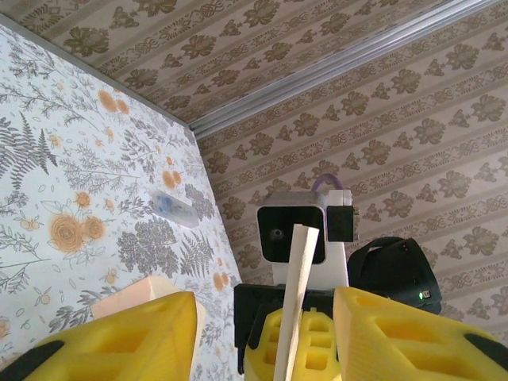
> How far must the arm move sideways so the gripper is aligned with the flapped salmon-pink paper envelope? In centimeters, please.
Left by 15.6 centimeters
